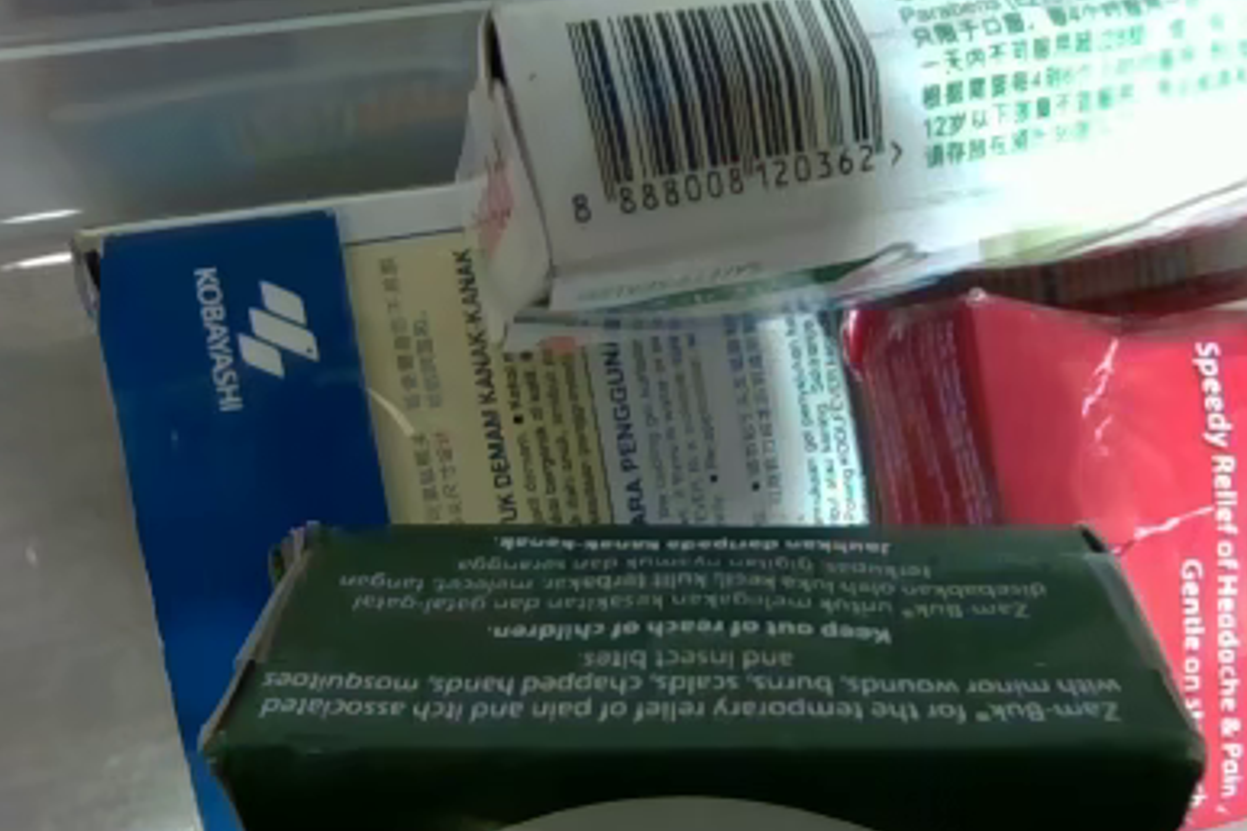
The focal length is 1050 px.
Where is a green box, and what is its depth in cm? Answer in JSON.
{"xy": [702, 790], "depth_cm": 6.4}
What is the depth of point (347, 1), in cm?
15.5
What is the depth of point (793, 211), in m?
0.09
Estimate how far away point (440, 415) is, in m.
0.13
